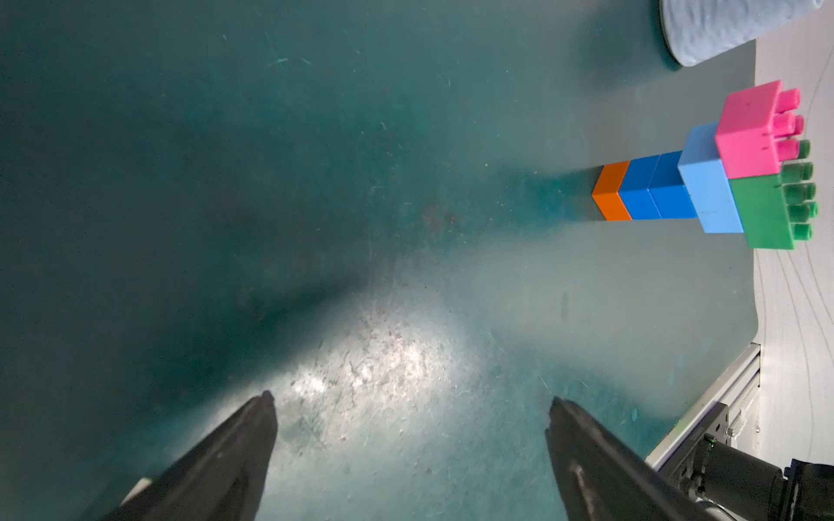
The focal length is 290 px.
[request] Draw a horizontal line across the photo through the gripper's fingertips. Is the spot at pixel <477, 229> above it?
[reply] yes
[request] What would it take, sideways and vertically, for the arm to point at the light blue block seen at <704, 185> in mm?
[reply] right by 175, then up by 44
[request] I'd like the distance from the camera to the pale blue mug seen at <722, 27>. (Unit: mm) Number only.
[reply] 248
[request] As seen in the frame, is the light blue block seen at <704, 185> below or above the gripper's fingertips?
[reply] above
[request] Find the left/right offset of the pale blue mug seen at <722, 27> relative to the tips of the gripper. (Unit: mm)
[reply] right by 265
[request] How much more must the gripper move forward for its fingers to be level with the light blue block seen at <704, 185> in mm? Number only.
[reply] 111
